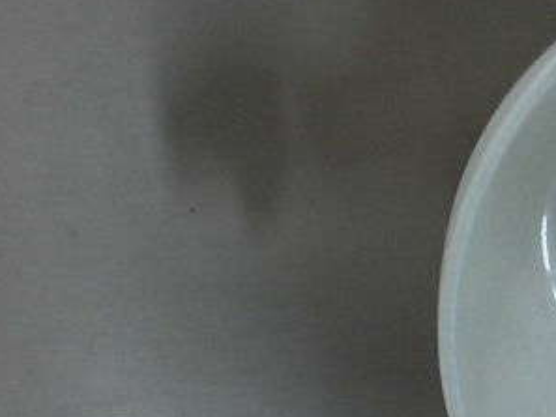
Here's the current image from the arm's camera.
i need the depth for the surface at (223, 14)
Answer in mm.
209
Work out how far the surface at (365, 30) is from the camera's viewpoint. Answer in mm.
211
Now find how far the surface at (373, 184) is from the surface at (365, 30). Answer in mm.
39
